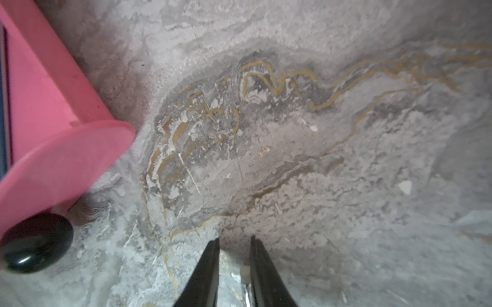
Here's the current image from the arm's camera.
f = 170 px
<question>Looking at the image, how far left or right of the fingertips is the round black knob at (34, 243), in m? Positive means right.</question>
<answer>-0.108</answer>
